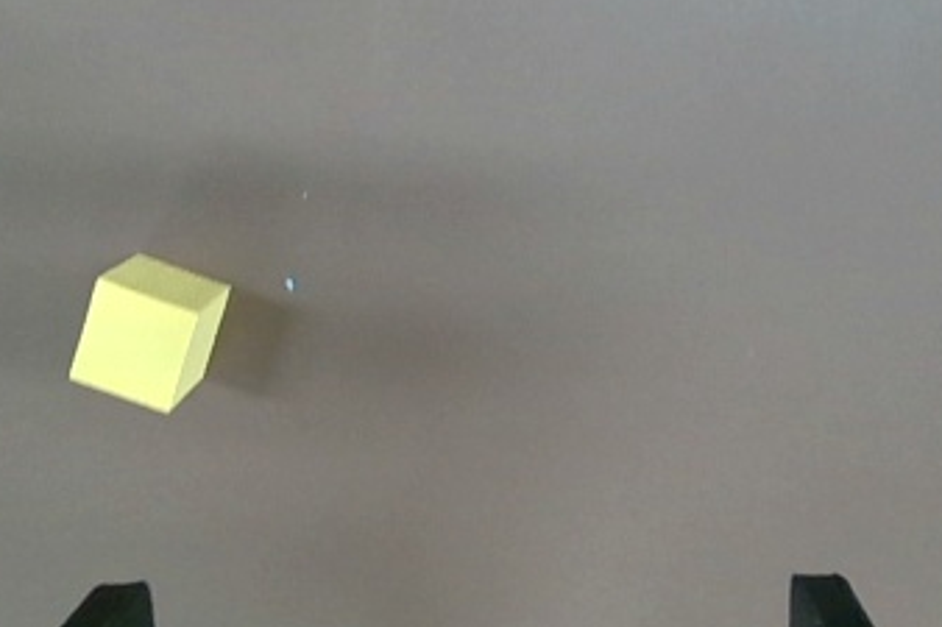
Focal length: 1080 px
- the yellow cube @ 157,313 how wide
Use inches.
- 2.8 in
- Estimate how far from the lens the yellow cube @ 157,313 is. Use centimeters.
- The camera is 59.4 cm from the yellow cube @ 157,313.
